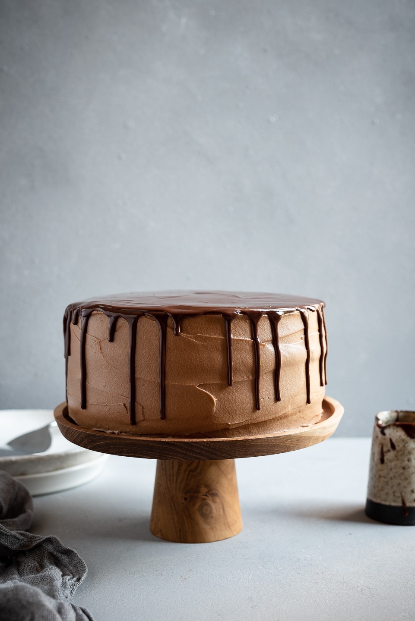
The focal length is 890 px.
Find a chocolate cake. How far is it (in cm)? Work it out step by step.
Location: (196, 364)
Endpoints: (67, 364), (324, 362)
Apparent span = √((324 − 67)² + (364 − 362)²) = 257 px
Actual span ≈ 21.0 cm
Depth = focal length × actual span / apparent span = 890 × 21.0 / 257 = 72.7 cm
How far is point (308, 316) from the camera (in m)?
0.75
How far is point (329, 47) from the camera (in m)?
1.06
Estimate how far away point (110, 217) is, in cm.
106.3
